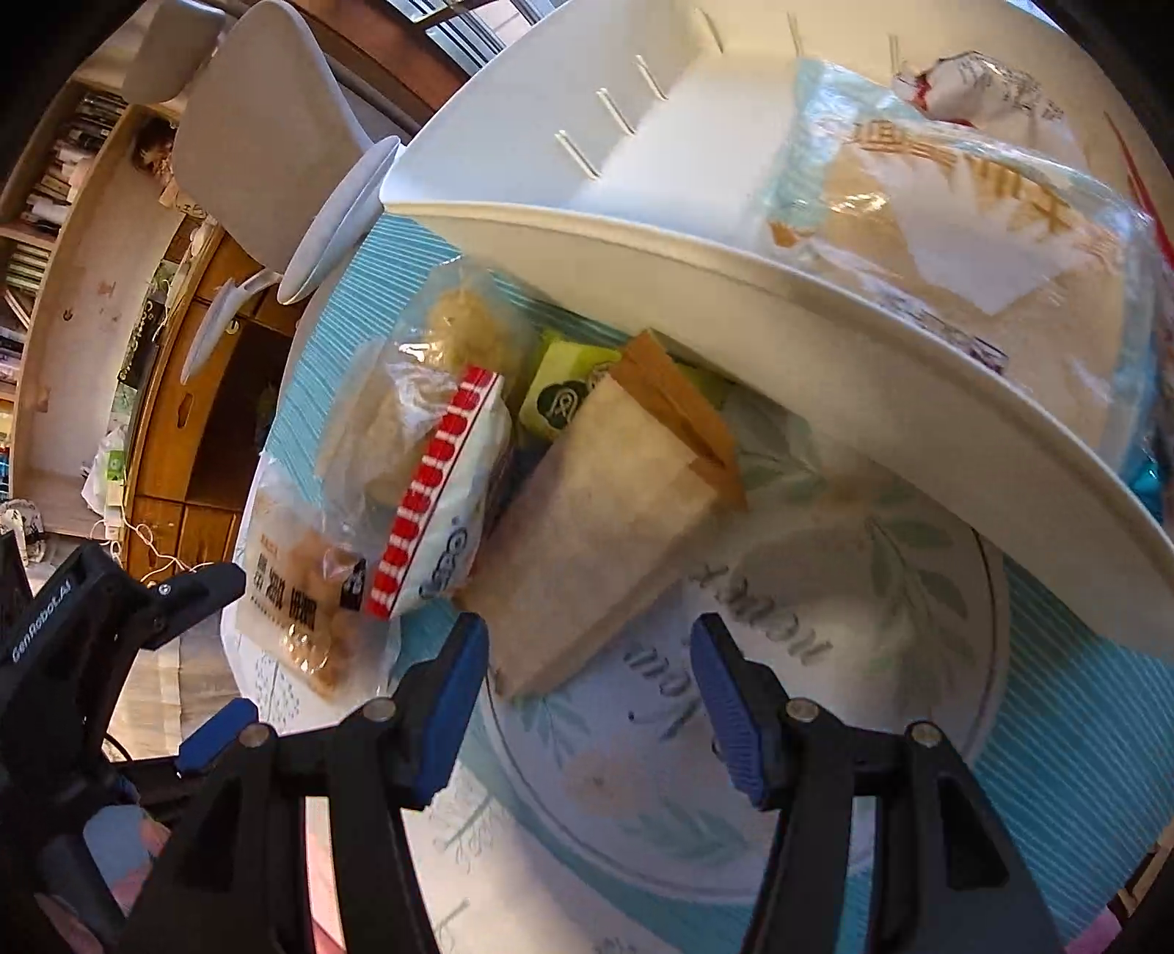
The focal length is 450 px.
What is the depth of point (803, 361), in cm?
8.3
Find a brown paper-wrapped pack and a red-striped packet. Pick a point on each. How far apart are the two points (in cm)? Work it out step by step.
Brown paper-wrapped pack: at (610, 514), depth ≈ 12.5 cm
Red-striped packet: at (441, 500), depth ≈ 10.8 cm
Difference in the image plane ≈ 4.3 cm
Depth difference = 12.5 − 10.8 = 1.7 cm
Straight-line distance = √(difference in the image plane² + depth difference²) = √(4.3² + 1.7²) = 4.6 cm
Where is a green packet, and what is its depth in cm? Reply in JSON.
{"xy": [566, 382], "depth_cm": 15.8}
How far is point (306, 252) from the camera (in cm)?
30.5
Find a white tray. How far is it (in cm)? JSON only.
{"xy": [808, 323], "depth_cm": 6.4}
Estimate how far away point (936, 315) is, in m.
0.082
